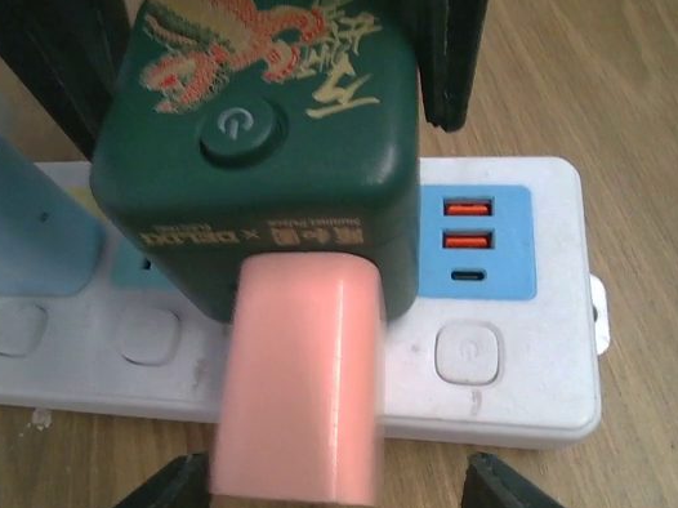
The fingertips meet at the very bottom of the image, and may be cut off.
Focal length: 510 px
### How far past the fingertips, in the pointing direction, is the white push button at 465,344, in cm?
3.6

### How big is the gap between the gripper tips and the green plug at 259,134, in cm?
6.4

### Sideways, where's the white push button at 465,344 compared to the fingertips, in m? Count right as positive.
0.032

